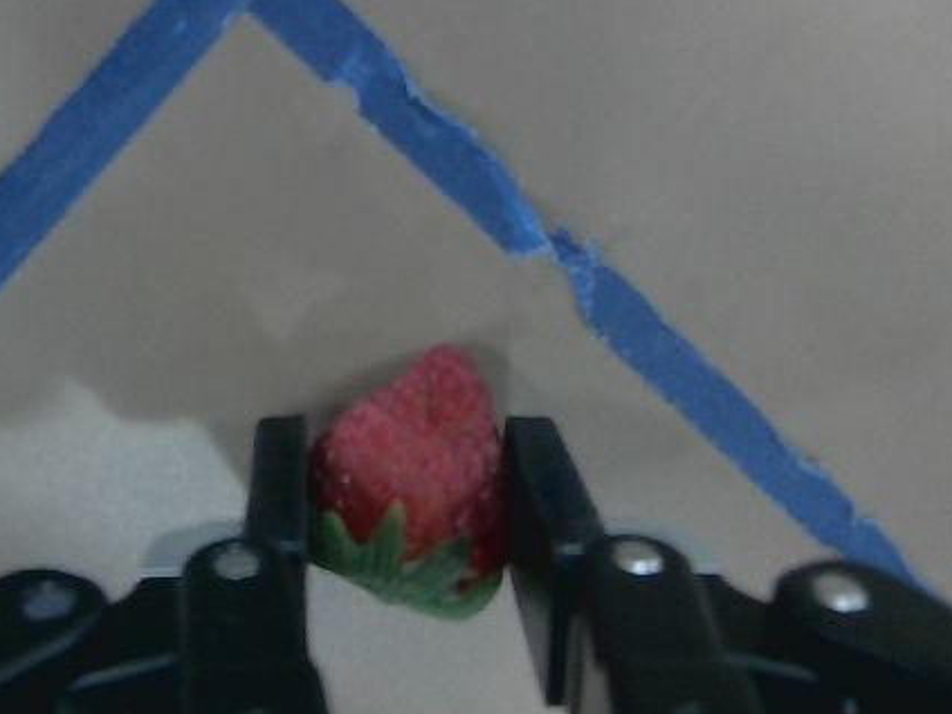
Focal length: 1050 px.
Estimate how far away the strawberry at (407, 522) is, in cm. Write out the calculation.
True size ≈ 3.3 cm
Opposite edges: (407, 371), (407, 605)
Size in the image = 605 − 371 = 234 px
Depth = focal length × true size ÷ size in the image = 1050 × 3.3 ÷ 234 = 14.8 cm
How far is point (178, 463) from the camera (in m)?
0.155
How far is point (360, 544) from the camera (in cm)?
14.5
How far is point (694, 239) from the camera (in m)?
0.168
